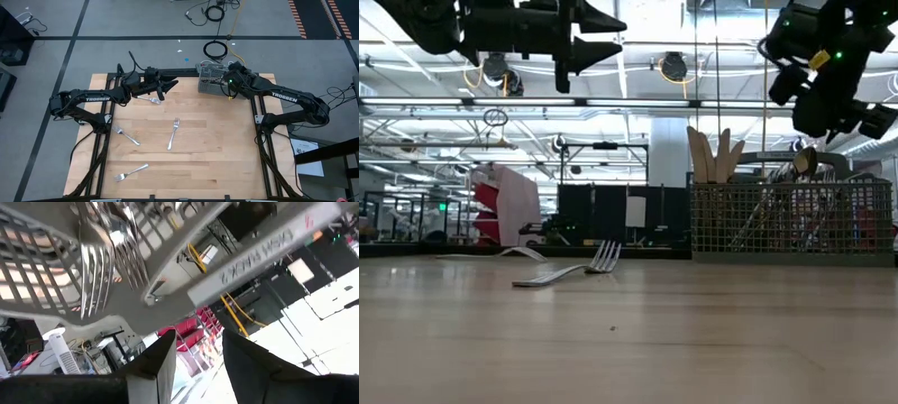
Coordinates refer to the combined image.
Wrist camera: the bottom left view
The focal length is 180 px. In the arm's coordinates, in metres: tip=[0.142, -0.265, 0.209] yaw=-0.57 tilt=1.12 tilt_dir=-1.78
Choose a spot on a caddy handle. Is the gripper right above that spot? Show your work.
Caddy handle: at (263, 249)
Going straight down, the gripper lands at: (119, 227)
Gap right in the picture: about 0.066 m
Gap up in the picture: about 0.004 m
Picture right, in the arm's axes = (cos(yaw), sin(yaw)) = (cos(-0.57), sin(-0.57)) = (0.842, -0.540)
Picture up, in the arm's axes = (-sin(yaw), cos(yaw)) = (0.540, 0.842)
Move = gap right * picture right + gap up * picture up = 0.066 * (0.842, -0.540) + 0.004 * (0.540, 0.842) = (0.058, -0.032) m
Goal = tip + move = (0.142, -0.265) + (0.058, -0.032) = (0.200, -0.297) m
Length of the move = sqrt(0.058^2 + (-0.032)^2) = 0.066 m
Lined up (within 0.02 m)? 0.066 >= 0.02, so no
